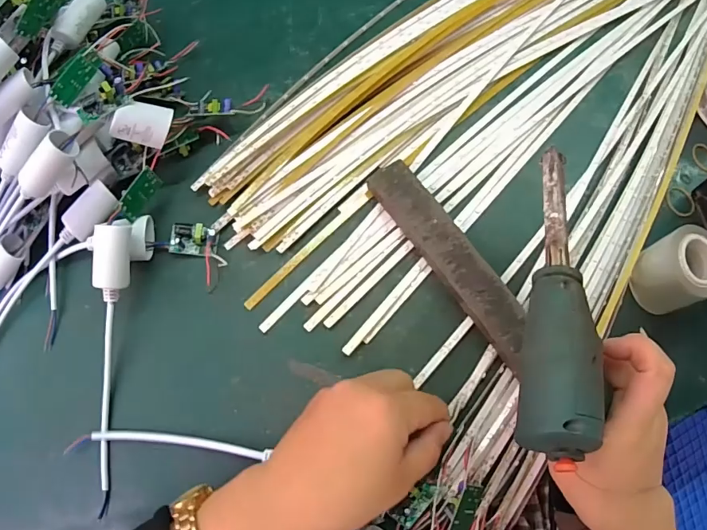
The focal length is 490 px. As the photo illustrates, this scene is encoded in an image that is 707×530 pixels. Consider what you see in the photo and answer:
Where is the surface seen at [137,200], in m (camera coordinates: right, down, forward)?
(-0.157, -0.049, 0.330)

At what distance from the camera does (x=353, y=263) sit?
0.341 meters

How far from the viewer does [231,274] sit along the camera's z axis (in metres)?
0.343

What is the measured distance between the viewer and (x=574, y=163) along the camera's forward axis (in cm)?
37.0

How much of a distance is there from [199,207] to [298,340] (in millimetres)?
128

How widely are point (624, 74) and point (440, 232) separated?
275mm

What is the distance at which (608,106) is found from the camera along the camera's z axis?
390 millimetres

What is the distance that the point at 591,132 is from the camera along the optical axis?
14.95 inches

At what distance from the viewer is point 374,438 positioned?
0.229 m

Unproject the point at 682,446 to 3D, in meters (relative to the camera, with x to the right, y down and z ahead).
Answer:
(0.605, 0.323, 0.710)

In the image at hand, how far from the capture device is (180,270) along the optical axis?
345mm

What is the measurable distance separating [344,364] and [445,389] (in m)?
0.070

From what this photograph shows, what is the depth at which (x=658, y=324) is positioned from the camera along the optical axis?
1.074 feet

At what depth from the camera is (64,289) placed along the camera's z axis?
13.41 inches

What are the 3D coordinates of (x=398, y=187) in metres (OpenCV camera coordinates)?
(0.031, -0.054, 0.341)

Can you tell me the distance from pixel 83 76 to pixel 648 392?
1.327 feet
